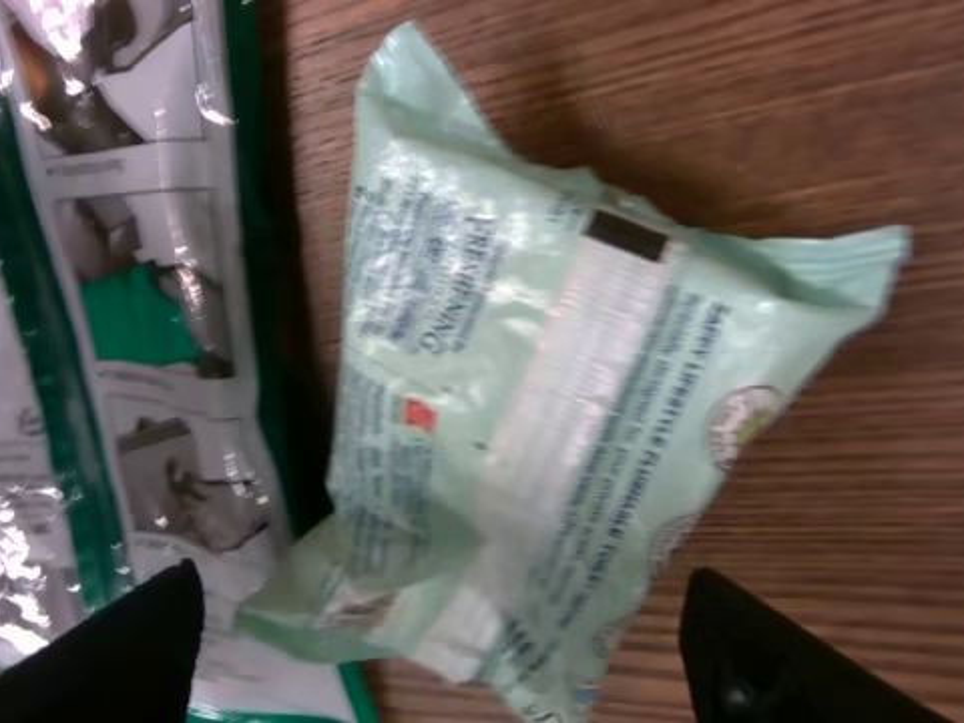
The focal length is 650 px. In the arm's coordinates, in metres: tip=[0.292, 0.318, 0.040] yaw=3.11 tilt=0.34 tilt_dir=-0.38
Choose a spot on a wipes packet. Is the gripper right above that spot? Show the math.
Wipes packet: at (35, 159)
Going straight down, the gripper lands at: (516, 453)
Offset right in the picture ≈ -0.108 m
Offset up in the picture ≈ 0.060 m
Picture right, in the arm's axes = (cos(yaw), sin(yaw)) = (cos(3.11), sin(3.11)) = (-1.000, 0.032)
Picture up, in the arm's axes = (-sin(yaw), cos(yaw)) = (-0.032, -1.000)
Move = offset right × picture right + offset up × picture up = -0.108 × (-1.000, 0.032) + 0.060 × (-0.032, -1.000) = (0.106, -0.063) m
Goal = tip + move = (0.292, 0.318) + (0.106, -0.063) = (0.398, 0.255) m
Distance to move = √(0.106² + (-0.063)²) = 0.123 m
Lined up (within 0.02 m)? 0.123 ≥ 0.02, so no
